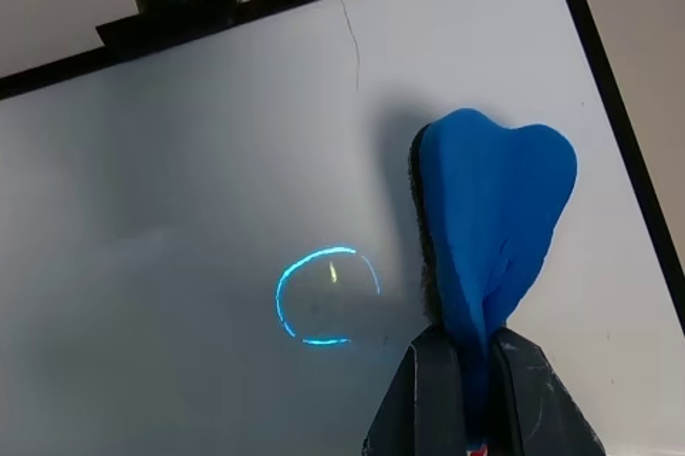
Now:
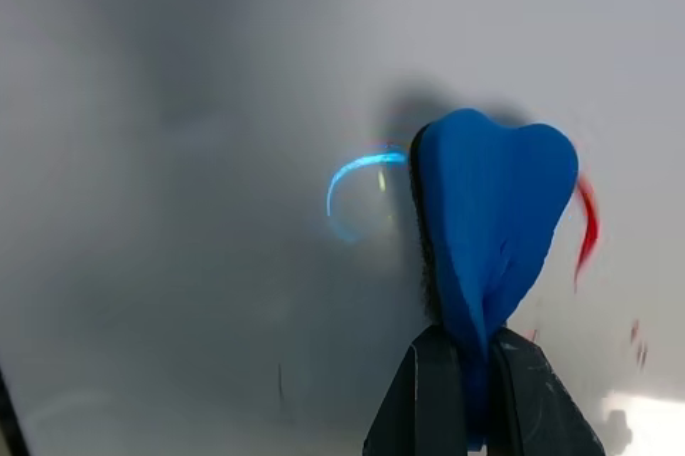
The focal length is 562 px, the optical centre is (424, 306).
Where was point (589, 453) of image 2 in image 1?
on the gripper
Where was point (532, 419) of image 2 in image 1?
on the gripper
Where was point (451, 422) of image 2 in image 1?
on the gripper
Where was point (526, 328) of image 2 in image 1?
hidden
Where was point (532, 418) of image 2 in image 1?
on the gripper
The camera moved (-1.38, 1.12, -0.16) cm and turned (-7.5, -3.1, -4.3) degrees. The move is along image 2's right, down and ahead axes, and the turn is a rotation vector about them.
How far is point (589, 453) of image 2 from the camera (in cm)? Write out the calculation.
Match in image 1: it moves with the camera, so can't triangulate
Depth by eye ≈ 8.3 cm
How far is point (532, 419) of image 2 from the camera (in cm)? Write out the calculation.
Match in image 1: it moves with the camera, so can't triangulate
Depth by eye ≈ 8.9 cm
